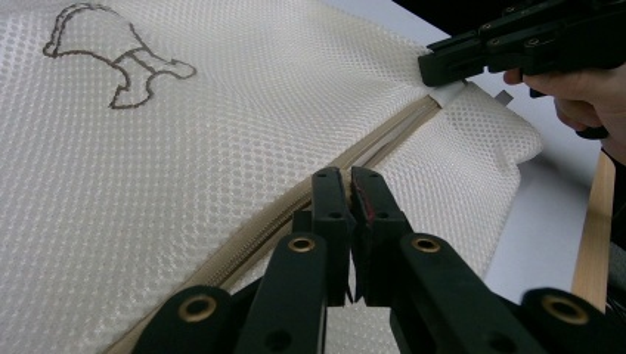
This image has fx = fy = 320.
Q1. How far is the spot at pixel (x=349, y=58) from me, looking through this camera?
A1. 25.8 cm

Q2. Find the distance between the spot at pixel (x=152, y=80) and the camera.
A2. 18.3 cm

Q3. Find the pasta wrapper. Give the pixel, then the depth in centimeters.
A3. pasta wrapper not visible

Q4. Point to a small outline drawing, then give the depth in centimeters.
A4. (x=118, y=62), 18.3 cm

